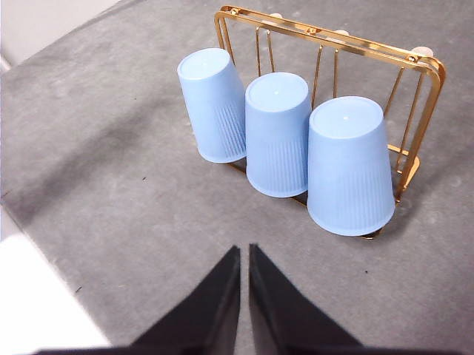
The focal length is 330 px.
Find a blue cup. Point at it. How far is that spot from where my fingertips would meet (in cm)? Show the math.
Where the fingertips would meet: pixel (245, 256), depth ≈ 12.3 cm
Blue cup: pixel (211, 84), depth ≈ 32.5 cm
Forward = object depth - fingertip depth = 32.5 - 12.3 = 20.2 cm
Right of the fingertips ≈ -3.2 cm
Down from the fingertips ≈ -11.9 cm
Total distance = √(forward² + right² + down²) = √(20.2² + (-3.2)² + (-11.9)²) = 23.7 cm
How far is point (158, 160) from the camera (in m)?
0.478
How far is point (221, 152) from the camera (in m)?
0.371
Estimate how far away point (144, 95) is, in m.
0.574
